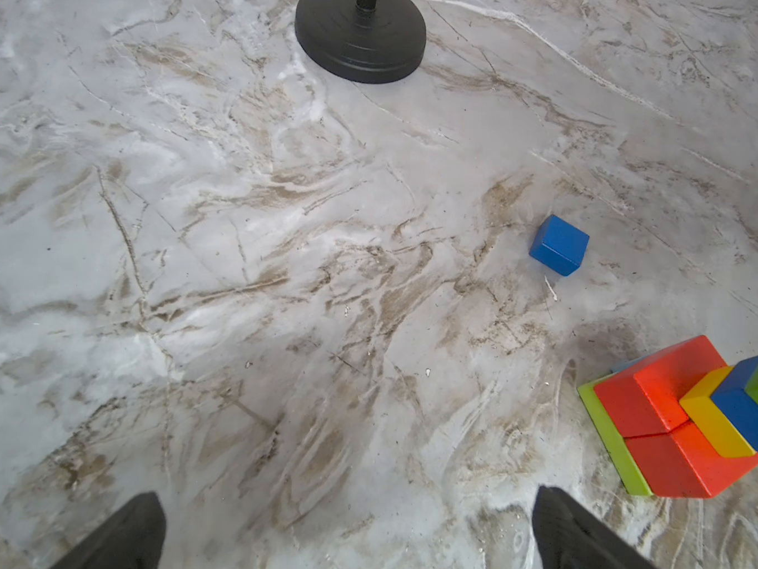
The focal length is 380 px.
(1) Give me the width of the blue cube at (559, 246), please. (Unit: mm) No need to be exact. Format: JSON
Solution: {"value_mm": 34}
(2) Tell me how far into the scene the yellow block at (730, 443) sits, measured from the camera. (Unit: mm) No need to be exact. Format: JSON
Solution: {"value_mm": 176}
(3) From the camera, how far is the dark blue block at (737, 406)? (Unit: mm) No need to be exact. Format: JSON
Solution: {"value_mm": 168}
